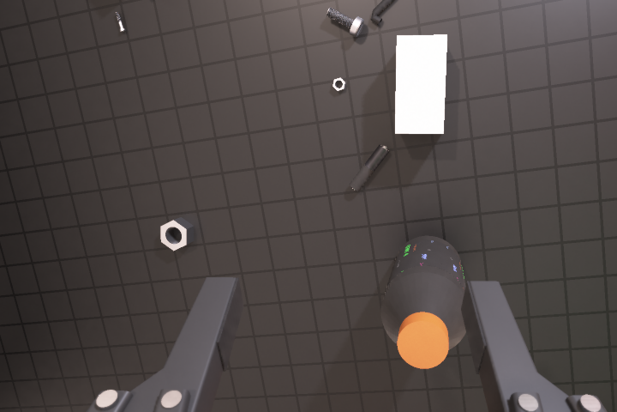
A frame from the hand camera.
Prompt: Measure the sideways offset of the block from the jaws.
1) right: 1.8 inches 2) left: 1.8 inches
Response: 1) right: 1.8 inches

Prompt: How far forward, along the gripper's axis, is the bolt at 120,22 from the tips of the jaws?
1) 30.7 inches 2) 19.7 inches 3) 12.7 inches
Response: 3) 12.7 inches

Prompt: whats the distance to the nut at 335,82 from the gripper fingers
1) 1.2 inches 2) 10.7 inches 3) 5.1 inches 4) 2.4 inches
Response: 2) 10.7 inches

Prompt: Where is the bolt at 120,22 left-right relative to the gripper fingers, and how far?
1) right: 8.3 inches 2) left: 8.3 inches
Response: 2) left: 8.3 inches

